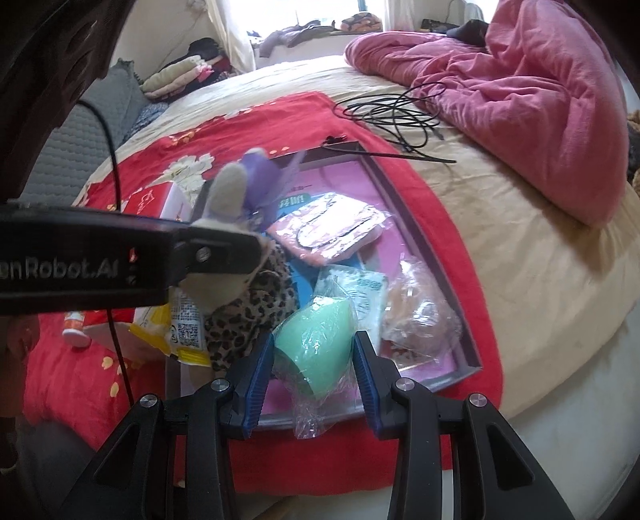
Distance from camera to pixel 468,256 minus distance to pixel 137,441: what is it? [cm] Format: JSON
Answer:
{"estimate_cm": 15.0}
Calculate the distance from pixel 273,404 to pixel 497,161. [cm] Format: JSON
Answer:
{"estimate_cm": 45.5}
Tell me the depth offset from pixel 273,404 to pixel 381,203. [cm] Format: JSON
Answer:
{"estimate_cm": 9.8}
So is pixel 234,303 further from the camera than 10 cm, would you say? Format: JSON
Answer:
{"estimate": true}
